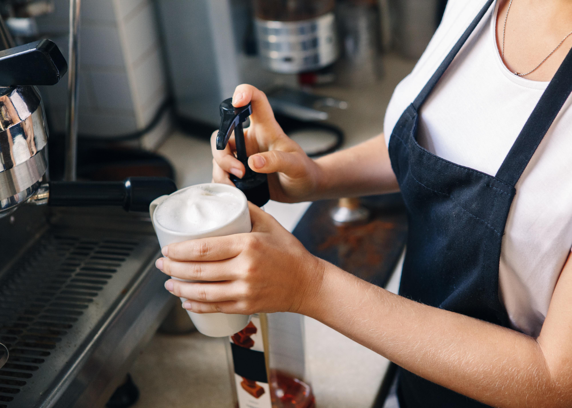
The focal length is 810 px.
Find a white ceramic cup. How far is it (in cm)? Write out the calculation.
Position in the image: (227, 228)
Edges: (200, 185), (219, 336)
Size in the image = sqrt((219 - 200)^2 + (336 - 185)^2) = 152 px
Physical size: about 14.0 cm
Distance = focal length * physical size / size in the image = 810 * 14.0 / 152 = 74.6 cm
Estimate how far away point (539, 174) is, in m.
0.727
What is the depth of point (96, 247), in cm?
93.1
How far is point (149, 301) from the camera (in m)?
0.872
